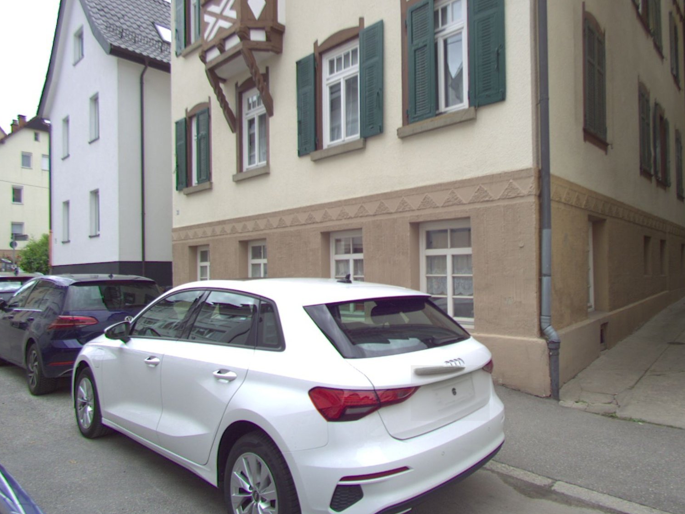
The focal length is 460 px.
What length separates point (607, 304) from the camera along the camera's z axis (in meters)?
7.07

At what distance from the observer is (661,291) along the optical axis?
992cm

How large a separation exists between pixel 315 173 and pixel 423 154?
2190 mm

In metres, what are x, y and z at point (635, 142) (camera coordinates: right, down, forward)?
(5.74, -2.19, 8.60)

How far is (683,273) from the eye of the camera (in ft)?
39.3

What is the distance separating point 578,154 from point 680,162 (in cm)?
910

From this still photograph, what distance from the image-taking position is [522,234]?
517cm

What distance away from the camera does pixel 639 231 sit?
334 inches

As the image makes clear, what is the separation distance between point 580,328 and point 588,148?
257 centimetres

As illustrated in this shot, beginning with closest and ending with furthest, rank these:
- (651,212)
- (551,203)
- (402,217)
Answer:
(551,203), (402,217), (651,212)

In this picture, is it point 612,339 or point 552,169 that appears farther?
point 612,339

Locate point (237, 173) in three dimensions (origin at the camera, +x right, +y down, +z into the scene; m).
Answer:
(-2.09, -1.63, 9.26)

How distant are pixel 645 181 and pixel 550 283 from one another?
19.9 ft

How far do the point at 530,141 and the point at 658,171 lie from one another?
6769mm

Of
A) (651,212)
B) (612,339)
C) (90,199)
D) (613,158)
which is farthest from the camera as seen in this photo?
(90,199)

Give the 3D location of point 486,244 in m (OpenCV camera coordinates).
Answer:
(1.76, -0.15, 5.46)

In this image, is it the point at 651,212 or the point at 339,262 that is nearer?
the point at 339,262

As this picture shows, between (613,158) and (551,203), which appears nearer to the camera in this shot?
(551,203)

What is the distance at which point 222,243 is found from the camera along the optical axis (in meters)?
9.77

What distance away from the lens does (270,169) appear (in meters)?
8.57

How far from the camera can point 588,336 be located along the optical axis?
5.98m

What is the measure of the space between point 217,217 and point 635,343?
323 inches

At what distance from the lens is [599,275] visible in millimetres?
6906
